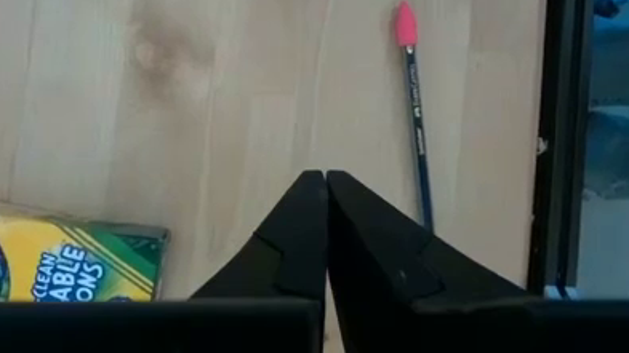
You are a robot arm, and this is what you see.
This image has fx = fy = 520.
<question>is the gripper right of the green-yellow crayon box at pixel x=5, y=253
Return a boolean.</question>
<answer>true</answer>
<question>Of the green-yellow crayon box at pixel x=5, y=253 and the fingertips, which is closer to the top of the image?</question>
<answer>The fingertips are nearer the top of the image than the green-yellow crayon box at pixel x=5, y=253.</answer>
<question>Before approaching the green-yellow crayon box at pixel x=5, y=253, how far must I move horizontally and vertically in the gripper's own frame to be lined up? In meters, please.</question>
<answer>It's 0.128 m left and 0.082 m down in the gripper's frame.</answer>
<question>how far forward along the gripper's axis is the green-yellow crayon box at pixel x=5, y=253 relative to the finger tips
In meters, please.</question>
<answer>Roughly 0.095 m ahead of the tips.</answer>
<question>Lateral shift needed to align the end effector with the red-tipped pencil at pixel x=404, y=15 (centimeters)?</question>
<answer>Just about 6.2 cm right.</answer>
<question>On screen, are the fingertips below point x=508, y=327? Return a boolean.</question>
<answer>False.</answer>
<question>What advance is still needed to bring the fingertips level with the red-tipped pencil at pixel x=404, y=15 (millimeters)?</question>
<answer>About 191 mm, forward only.</answer>
